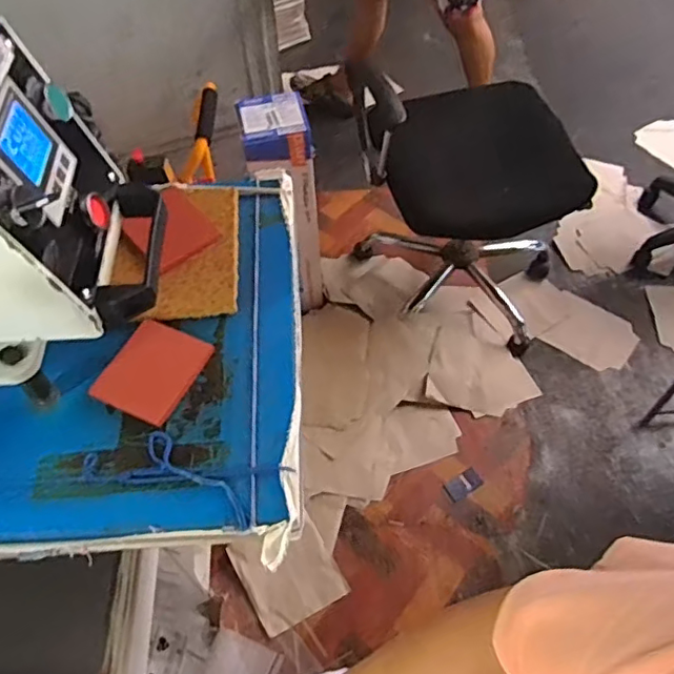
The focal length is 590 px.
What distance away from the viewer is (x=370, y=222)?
88.40 inches

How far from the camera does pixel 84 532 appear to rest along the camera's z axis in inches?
18.83

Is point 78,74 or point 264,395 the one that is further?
point 78,74

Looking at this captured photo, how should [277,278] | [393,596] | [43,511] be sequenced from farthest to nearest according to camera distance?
1. [393,596]
2. [277,278]
3. [43,511]

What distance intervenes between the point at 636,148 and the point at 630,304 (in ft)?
3.13

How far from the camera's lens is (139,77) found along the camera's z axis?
5.137 ft

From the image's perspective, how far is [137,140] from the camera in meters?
1.66

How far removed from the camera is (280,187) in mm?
680

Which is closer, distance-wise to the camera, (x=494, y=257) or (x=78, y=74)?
(x=78, y=74)

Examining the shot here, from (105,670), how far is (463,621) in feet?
1.33

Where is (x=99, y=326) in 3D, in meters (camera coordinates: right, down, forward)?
(-0.181, -0.007, 0.452)

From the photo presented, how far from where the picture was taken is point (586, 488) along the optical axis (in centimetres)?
161.8

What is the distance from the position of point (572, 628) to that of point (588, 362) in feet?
5.51

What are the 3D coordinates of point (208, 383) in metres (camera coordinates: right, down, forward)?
(-0.118, 0.043, 0.543)

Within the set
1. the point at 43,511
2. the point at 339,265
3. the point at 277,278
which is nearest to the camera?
the point at 43,511

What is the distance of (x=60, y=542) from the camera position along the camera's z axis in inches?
18.78

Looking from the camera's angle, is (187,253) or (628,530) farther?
(628,530)

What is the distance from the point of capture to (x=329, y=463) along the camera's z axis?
157.5cm

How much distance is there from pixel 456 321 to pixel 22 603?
1387 millimetres

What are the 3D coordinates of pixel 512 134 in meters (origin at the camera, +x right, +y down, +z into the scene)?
(0.422, -0.484, 1.470)

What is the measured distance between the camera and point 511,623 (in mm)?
356

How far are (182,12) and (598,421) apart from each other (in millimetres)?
1538

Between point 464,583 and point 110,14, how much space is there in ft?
5.24
